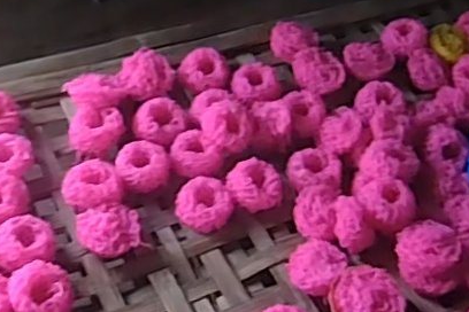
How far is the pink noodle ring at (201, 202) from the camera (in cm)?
64.8
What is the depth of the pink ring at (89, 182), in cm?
64.4
